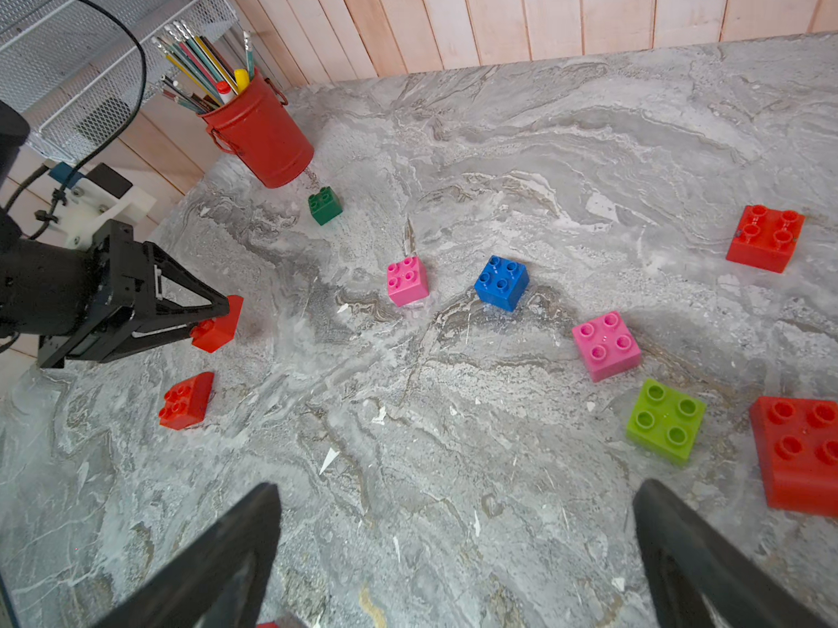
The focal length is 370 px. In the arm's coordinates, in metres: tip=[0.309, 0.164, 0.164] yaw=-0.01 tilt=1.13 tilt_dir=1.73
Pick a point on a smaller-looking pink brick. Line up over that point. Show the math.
Smaller-looking pink brick: at (604, 340)
Where the gripper would land: (556, 550)
Gap right in the picture: about 0.051 m
Gap up in the picture: about 0.107 m
Picture right, in the arm's axes = (cos(yaw), sin(yaw)) = (cos(-0.01), sin(-0.01)) = (1.000, -0.010)
Picture up, in the arm's axes = (-sin(yaw), cos(yaw)) = (0.010, 1.000)
Move = gap right * picture right + gap up * picture up = 0.051 * (1.000, -0.010) + 0.107 * (0.010, 1.000) = (0.052, 0.106) m
Target = tip + move = (0.309, 0.164) + (0.052, 0.106) = (0.361, 0.270) m
Length of the move = sqrt(0.052^2 + 0.106^2) = 0.118 m
Already lined up (within 0.02 m)? 0.118 >= 0.02, so no
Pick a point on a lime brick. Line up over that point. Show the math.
Lime brick: at (663, 427)
Where the gripper would land: (556, 550)
Gap right in the picture: about 0.070 m
Gap up in the picture: about 0.052 m
Picture right, in the arm's axes = (cos(yaw), sin(yaw)) = (cos(-0.01), sin(-0.01)) = (1.000, -0.010)
Picture up, in the arm's axes = (-sin(yaw), cos(yaw)) = (0.010, 1.000)
Move = gap right * picture right + gap up * picture up = 0.070 * (1.000, -0.010) + 0.052 * (0.010, 1.000) = (0.071, 0.051) m
Target = tip + move = (0.309, 0.164) + (0.071, 0.051) = (0.380, 0.215) m
Length of the move = sqrt(0.071^2 + 0.051^2) = 0.087 m
Already lined up (within 0.02 m)? 0.087 >= 0.02, so no
